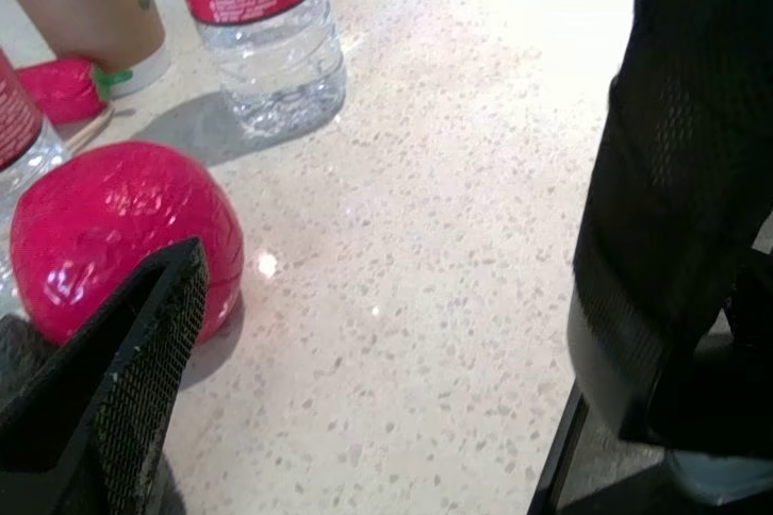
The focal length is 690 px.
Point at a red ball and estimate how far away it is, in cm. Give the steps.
Position in the image: (133, 196)
Endpoints: (11, 243), (242, 241)
Apparent span = sqrt((242 - 11)^2 + (243 - 241)^2) = 231 px
Real span: about 7.4 cm
Depth = focal length * real span / apparent span = 690 * 7.4 / 231 = 22.1 cm
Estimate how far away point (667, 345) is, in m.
0.114
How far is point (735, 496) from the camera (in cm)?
18.5
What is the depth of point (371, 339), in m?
0.260
